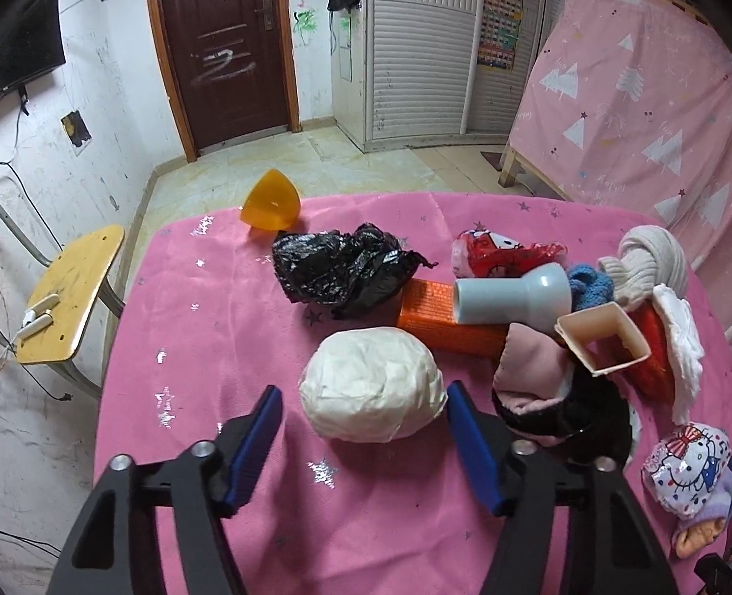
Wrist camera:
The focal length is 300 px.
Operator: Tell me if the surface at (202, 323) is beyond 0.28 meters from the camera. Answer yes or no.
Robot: no
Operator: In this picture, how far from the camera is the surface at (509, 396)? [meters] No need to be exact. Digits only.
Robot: 0.12
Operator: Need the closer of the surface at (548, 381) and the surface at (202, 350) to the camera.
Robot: surface at (548, 381)
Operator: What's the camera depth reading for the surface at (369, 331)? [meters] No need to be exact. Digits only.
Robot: 0.12
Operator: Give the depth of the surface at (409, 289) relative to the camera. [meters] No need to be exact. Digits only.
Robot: 0.14
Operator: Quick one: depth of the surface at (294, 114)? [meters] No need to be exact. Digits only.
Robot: 1.92
